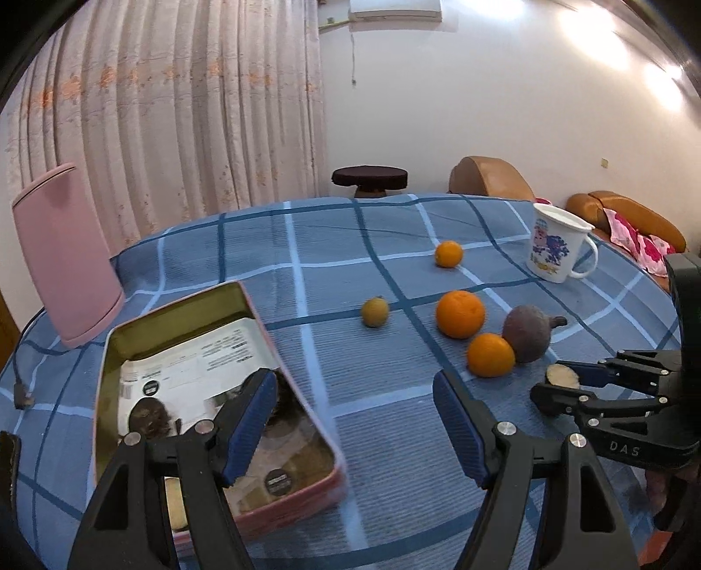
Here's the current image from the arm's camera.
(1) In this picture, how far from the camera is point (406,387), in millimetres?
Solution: 196 mm
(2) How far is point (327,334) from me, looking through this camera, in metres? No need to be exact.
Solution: 0.24 m
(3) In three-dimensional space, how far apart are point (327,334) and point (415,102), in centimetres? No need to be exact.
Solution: 253 cm
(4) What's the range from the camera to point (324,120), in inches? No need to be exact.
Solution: 82 in
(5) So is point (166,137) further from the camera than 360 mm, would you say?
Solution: Yes
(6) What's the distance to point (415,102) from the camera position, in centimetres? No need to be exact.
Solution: 190 cm
